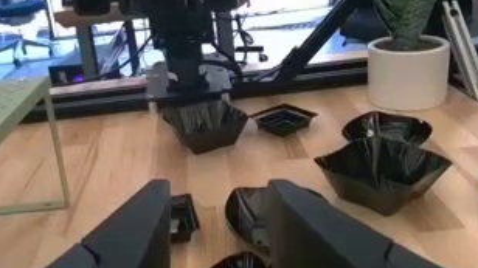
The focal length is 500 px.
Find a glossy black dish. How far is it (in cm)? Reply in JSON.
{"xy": [381, 172], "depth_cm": 44.3}
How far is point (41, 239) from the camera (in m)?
0.46
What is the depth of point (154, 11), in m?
0.53
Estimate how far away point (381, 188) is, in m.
0.42
